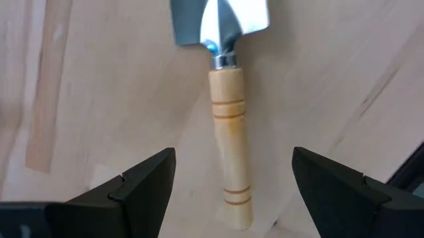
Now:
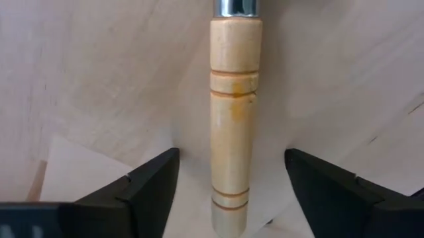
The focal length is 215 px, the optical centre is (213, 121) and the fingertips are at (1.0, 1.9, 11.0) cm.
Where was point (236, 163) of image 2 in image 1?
[238, 165]
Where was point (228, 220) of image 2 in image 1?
[237, 213]
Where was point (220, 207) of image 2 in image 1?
[230, 203]
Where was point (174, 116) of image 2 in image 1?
[186, 142]
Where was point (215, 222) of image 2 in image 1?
[230, 216]
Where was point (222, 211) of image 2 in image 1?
[232, 206]
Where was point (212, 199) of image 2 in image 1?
[224, 199]
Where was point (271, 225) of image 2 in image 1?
[277, 226]
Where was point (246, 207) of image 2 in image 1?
[250, 202]
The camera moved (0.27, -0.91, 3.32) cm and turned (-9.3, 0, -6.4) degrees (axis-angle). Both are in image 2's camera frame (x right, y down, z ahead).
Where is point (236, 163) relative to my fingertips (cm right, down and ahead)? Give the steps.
Match in image 1: (238, 165)
Lens distortion: small
Corrected for the turn = (238, 165) rotated by (9.3, 0, 6.4) degrees = (234, 132)
Parallax in y = 132 - 163 = -31 px
Pixels from centre = 132 - 121 = 11 px
Depth = (focal length * move down - pixels from centre * move ahead) / parallax = (215 * (-0.91) - 11 * 3.32) / (-31) = (-195.65 - 36.52) / (-31) = -232.17 / (-31) = 7.5 cm
Right of the camera = (x - centre x) * depth / focal length = (236 - 213) * 7.5 / 215 = 0.8 cm
Down from the camera = (y - centre y) * depth / focal length = (163 - 121) * 7.5 / 215 = 1.5 cm
From the fingertips = (right, down, depth) - fingertips = (0.8, 1.5, 7.5) - (1.0, 1.9, 11.0) = (-0.2, -0.4, -3.5) cm
Between the fingers? maybe
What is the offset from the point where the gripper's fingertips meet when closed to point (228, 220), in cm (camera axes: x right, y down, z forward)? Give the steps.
Match in image 1: (237, 213)
Lens distortion: small
Corrected for the turn = (237, 213) rotated by (9.3, 0, 6.4) degrees = (228, 176)
Parallax in y = 176 - 220 = -44 px
Pixels from centre = 176 - 121 = 55 px
Depth = (focal length * move down - pixels from centre * move ahead) / parallax = (215 * (-0.91) - 55 * 3.32) / (-44) = (-195.65 - 182.6) / (-44) = -378.25 / (-44) = 8.6 cm
Right of the camera = (x - centre x) * depth / focal length = (228 - 213) * 8.6 / 215 = 0.6 cm
Down from the camera = (y - centre y) * depth / focal length = (220 - 121) * 8.6 / 215 = 4.0 cm
From the fingertips = (right, down, depth) - fingertips = (0.6, 4.0, 8.6) - (1.0, 1.9, 11.0) = (-0.4, 2.1, -2.4) cm
Between the fingers? maybe
